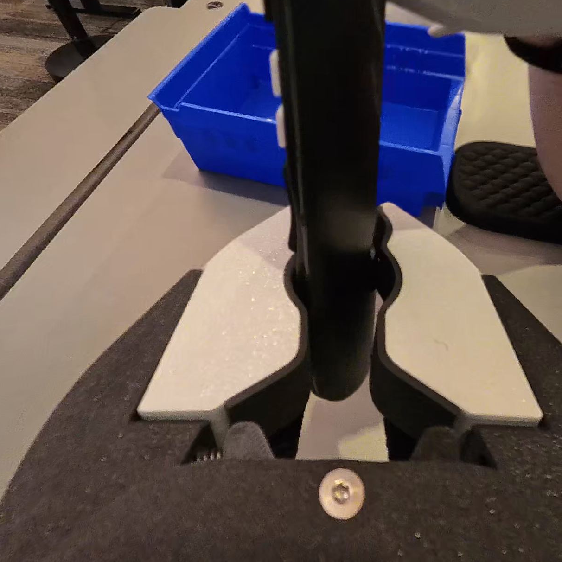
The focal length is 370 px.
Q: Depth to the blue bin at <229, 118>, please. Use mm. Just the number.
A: 342
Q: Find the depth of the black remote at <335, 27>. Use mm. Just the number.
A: 53
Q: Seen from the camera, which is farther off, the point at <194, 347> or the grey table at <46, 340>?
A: grey table at <46, 340>
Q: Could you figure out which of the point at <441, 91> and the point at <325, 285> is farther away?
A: point at <441, 91>
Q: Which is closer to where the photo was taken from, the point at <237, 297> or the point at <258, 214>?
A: point at <237, 297>
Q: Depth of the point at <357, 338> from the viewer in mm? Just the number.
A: 103
